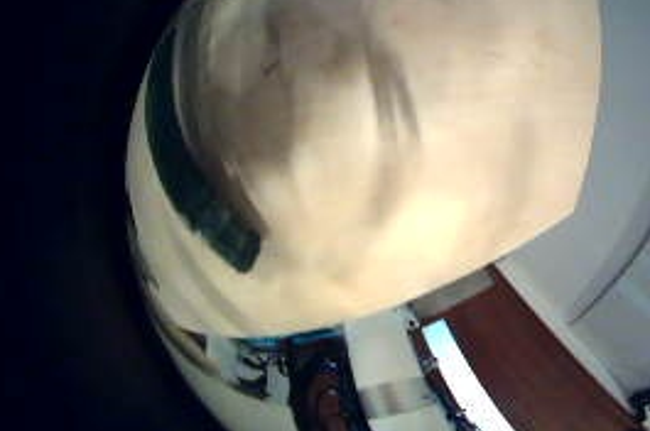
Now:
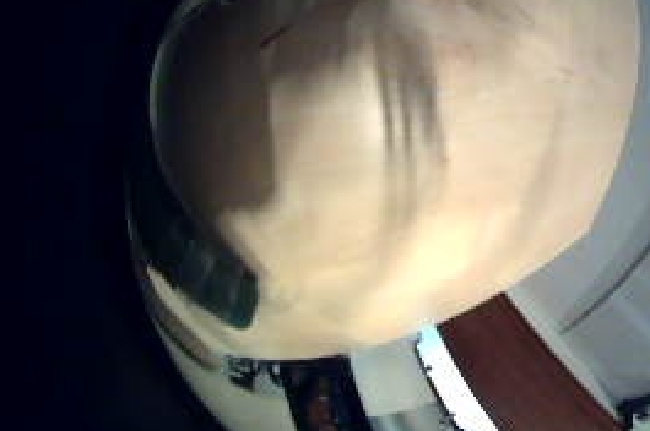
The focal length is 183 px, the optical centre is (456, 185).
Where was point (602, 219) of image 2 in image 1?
[600, 203]
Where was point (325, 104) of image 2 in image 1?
[307, 98]
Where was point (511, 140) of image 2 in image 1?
[445, 112]
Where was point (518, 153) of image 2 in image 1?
[456, 122]
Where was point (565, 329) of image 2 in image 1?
[573, 319]
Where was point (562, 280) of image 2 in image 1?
[567, 268]
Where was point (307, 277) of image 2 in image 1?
[298, 228]
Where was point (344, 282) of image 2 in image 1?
[326, 233]
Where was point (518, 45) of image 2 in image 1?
[438, 39]
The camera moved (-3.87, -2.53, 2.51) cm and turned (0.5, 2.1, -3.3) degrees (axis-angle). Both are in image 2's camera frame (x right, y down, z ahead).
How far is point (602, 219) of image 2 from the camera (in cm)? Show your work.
Same point in image 1: (600, 203)
Lens distortion: too large to triangulate
Depth ≈ 62.9 cm
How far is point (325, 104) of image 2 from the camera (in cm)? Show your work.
Same point in image 1: (307, 98)
Lens distortion: too large to triangulate
Depth ≈ 5.0 cm
